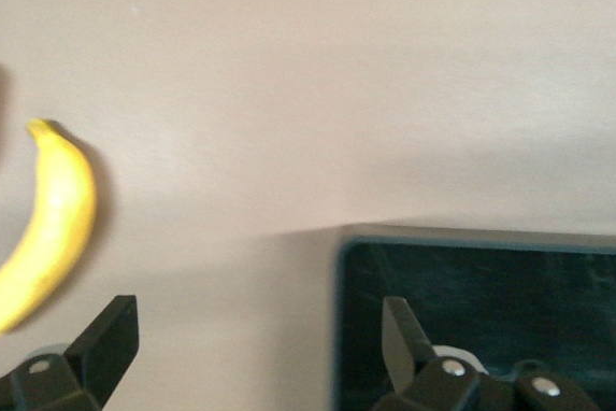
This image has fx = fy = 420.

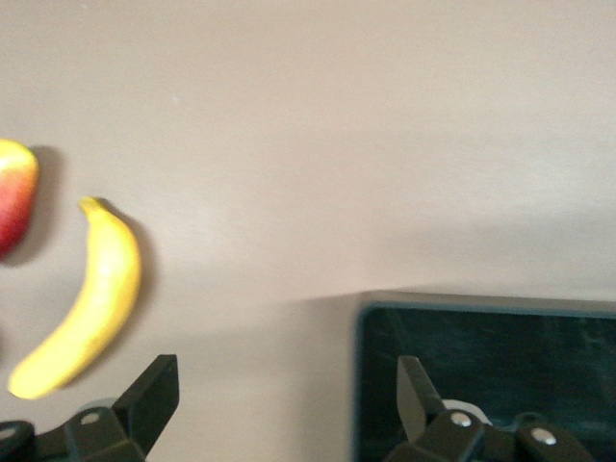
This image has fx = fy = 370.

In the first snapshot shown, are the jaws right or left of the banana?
Right

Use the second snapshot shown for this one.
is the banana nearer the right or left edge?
Left

